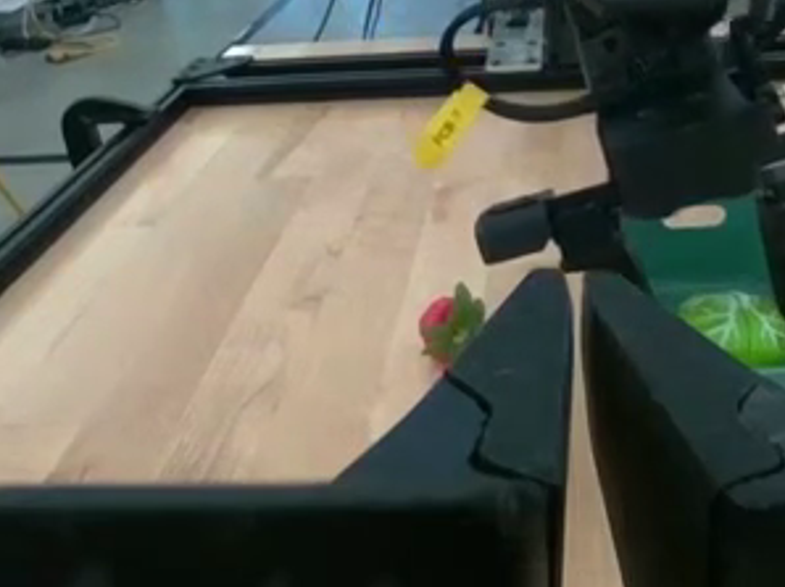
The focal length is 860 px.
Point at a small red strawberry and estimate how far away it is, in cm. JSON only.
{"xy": [451, 319], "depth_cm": 42.5}
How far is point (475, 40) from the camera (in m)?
0.87
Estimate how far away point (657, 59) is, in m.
0.32
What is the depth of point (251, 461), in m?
0.39
